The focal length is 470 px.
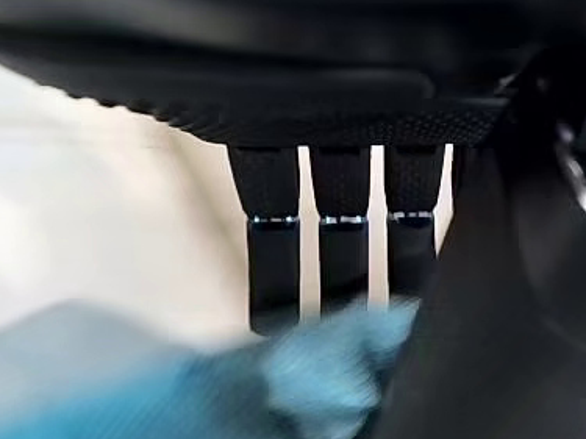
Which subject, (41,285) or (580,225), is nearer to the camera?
(580,225)

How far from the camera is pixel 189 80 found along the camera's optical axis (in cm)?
6.8

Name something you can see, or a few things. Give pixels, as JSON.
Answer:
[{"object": "blue cushion", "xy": [321, 386]}]

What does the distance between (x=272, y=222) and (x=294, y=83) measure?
90mm

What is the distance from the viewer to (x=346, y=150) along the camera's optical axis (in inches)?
5.49

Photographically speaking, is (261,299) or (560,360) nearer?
(560,360)

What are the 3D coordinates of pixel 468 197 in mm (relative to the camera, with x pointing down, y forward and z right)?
(-3, 68, 26)

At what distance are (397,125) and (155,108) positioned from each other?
41 mm

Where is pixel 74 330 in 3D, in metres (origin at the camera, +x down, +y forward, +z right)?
(0.060, 0.295, -0.116)

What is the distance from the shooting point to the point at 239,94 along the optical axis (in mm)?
70

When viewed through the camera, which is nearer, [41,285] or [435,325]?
[435,325]

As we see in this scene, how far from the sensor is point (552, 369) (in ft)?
0.185

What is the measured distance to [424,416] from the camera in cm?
8.1

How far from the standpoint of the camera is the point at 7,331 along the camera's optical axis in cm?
27.1

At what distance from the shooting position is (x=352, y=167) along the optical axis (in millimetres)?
146

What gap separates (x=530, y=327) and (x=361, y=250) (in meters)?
0.110

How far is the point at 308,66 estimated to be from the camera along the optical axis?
0.204 feet
